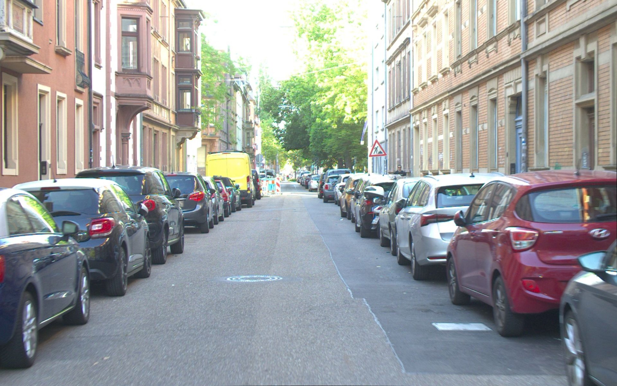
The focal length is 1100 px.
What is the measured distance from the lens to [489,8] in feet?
107

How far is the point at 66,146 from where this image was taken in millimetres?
30166

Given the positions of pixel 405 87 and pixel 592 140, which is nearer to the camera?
pixel 592 140

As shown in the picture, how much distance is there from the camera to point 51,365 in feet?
28.5

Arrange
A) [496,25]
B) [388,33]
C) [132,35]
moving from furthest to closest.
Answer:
[388,33] → [132,35] → [496,25]

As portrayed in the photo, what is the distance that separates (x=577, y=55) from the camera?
877 inches

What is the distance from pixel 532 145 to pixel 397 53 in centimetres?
3698

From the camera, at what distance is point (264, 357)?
8.77 meters

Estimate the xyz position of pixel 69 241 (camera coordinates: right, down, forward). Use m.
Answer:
(-2.17, 0.47, 10.08)

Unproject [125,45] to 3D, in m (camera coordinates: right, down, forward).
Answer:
(-6.51, -5.13, 39.54)

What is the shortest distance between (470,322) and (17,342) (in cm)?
483

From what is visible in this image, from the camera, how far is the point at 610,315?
6.40 metres

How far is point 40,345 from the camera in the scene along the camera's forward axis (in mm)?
8778

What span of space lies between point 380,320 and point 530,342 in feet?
5.76

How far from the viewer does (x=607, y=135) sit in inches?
792

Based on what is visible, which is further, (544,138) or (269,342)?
(544,138)

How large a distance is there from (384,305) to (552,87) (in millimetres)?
13990

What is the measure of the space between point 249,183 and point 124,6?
11.8 meters

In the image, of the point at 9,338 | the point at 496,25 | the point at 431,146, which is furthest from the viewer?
the point at 431,146

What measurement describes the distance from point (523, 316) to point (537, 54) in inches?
642

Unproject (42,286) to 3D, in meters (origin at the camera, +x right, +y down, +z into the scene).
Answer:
(-2.13, 0.78, 8.88)

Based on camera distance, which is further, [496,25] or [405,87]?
[405,87]

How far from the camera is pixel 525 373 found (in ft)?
27.5
